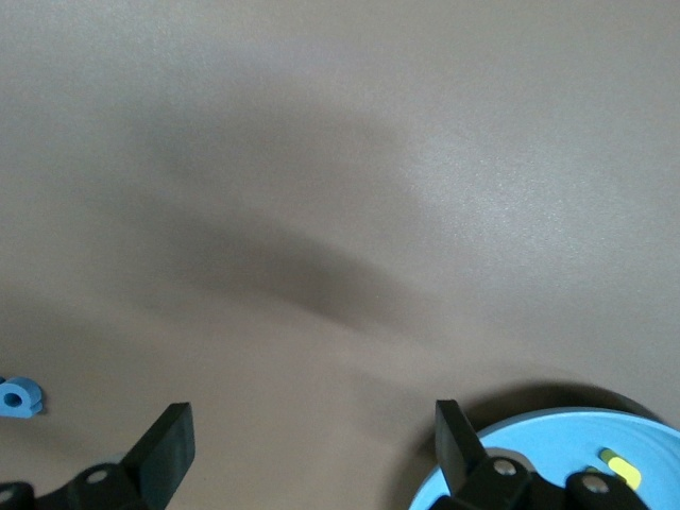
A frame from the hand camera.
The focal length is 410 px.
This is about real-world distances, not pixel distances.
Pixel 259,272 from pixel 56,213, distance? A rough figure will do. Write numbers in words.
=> Twelve centimetres
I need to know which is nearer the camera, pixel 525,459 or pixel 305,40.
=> Pixel 305,40
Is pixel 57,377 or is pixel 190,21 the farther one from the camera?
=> Pixel 57,377
